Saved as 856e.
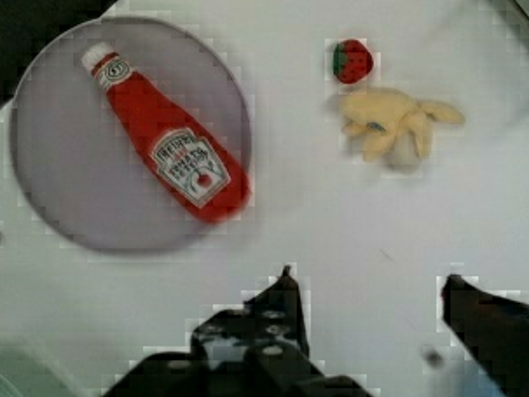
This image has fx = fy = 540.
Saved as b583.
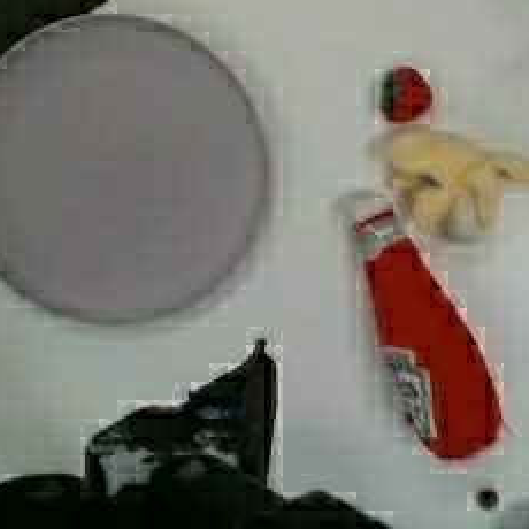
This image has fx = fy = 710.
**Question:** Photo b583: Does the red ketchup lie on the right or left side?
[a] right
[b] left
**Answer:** a

